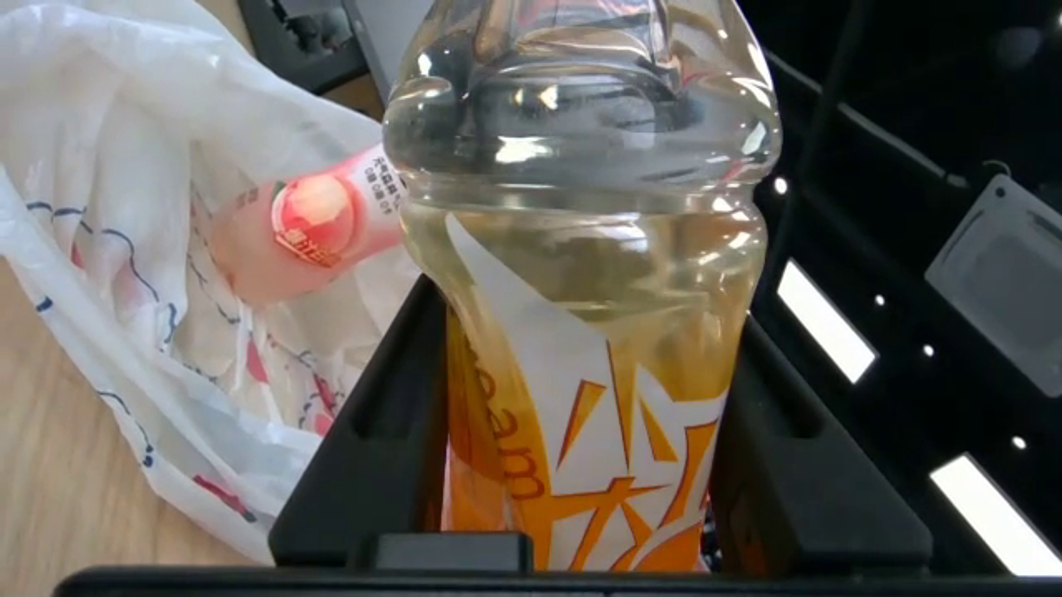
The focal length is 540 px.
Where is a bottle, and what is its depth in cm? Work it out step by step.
Location: (316, 221)
Opposite edges: (293, 180), (329, 280)
Size in the image = √((329 − 293)² + (280 − 180)²) = 106 px
True size ≈ 6.2 cm
Depth = focal length × true size / size in the image = 540 × 6.2 / 106 = 31.6 cm
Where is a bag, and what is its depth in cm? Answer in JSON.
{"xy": [153, 123], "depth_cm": 27.2}
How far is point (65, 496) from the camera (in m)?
0.16
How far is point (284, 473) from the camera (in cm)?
24.0
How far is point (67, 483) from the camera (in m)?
0.16
